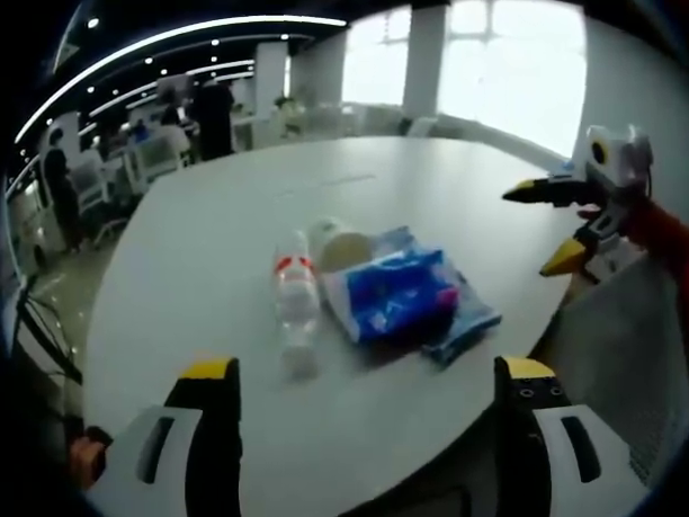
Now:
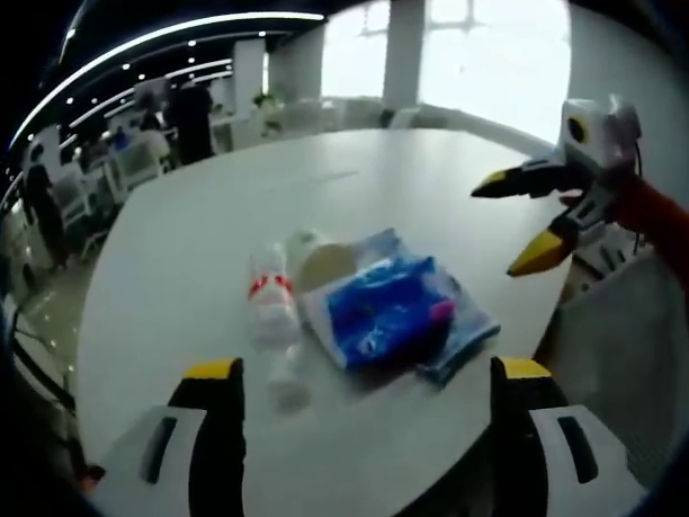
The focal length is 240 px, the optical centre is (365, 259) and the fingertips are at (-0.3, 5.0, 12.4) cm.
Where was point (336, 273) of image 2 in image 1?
[353, 259]
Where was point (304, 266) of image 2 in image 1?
[325, 250]
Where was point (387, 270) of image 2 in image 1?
[401, 260]
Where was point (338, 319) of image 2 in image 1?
[356, 295]
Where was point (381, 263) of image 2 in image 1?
[395, 254]
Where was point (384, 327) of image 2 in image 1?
[395, 306]
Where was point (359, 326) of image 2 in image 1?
[373, 303]
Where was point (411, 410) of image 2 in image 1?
[415, 387]
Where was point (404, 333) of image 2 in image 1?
[413, 314]
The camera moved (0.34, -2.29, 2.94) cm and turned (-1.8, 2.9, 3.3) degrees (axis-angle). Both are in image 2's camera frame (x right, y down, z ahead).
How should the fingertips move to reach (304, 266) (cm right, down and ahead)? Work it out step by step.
Same point in image 1: (325, 250)
Lens distortion: small
With the camera's turn undone = (325, 250) rotated by (1.8, -2.9, -3.3) degrees = (312, 245)
Shift in y = 245 - 266 = -21 px
Pixels from centre = 245 - 259 = -14 px
Depth = (focal length * move down - pixels from centre * move ahead) / shift = (240 * (-2.29) - (-14) * 2.94) / (-21) = (-549.6 - (-41.16)) / (-21) = -508.44 / (-21) = 24.2 cm
Right of the camera = (x - centre x) * depth / focal length = (304 - 365) * 24.2 / 240 = -6.2 cm
Down from the camera = (y - centre y) * depth / focal length = (266 - 259) * 24.2 / 240 = 0.7 cm
Offset = (right, down, depth) - fingertips = (-6.2, 0.7, 24.2) - (-0.3, 5.0, 12.4) = (-5.9, -4.3, 11.8) cm
Would closing now pinch that exact spot? no
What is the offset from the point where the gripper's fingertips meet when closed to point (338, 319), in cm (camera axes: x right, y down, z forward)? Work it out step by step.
Same point in image 1: (356, 295)
Lens distortion: small
With the camera's turn undone = (356, 295) rotated by (1.8, -2.9, -3.3) degrees = (346, 288)
Shift in y = 288 - 319 = -31 px
Pixels from centre = 288 - 259 = 29 px
Depth = (focal length * move down - pixels from centre * move ahead) / shift = (240 * (-2.29) - 29 * 2.94) / (-31) = (-549.6 - 85.26) / (-31) = -634.86 / (-31) = 20.5 cm
Right of the camera = (x - centre x) * depth / focal length = (338 - 365) * 20.5 / 240 = -2.3 cm
Down from the camera = (y - centre y) * depth / focal length = (319 - 259) * 20.5 / 240 = 5.1 cm
Offset = (right, down, depth) - fingertips = (-2.3, 5.1, 20.5) - (-0.3, 5.0, 12.4) = (-2.0, 0.1, 8.1) cm
Would closing now pinch that exact spot? no
